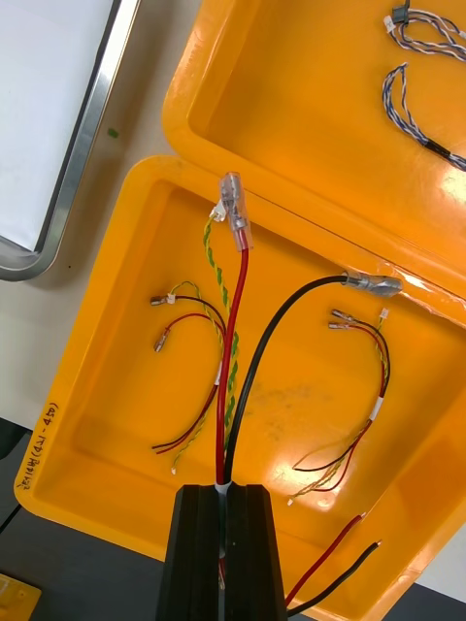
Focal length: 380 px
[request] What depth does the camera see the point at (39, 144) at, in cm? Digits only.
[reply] 28.4
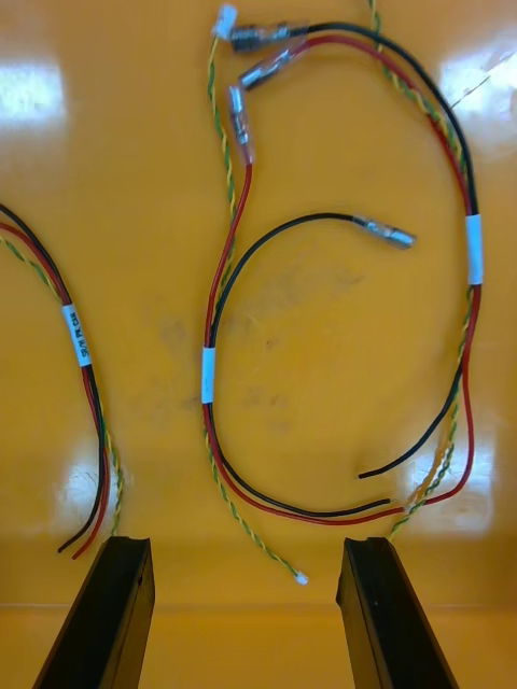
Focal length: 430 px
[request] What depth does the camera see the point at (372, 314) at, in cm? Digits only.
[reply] 15.6
